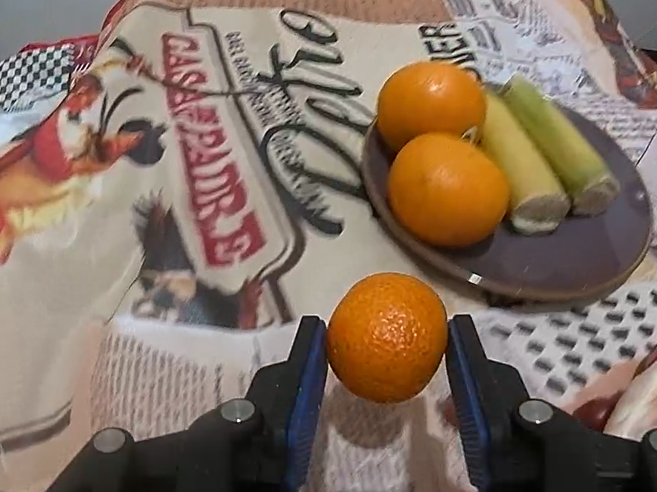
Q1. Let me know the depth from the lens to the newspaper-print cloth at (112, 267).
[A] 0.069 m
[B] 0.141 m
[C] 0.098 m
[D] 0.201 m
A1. D

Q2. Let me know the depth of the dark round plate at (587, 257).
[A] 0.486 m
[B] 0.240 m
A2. B

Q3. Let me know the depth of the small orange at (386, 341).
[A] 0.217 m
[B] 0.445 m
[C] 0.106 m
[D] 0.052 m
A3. C

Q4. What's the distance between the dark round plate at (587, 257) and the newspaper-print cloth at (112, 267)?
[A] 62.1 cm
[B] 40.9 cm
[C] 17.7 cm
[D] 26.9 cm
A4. D

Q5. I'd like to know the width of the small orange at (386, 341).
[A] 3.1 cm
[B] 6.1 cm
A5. A

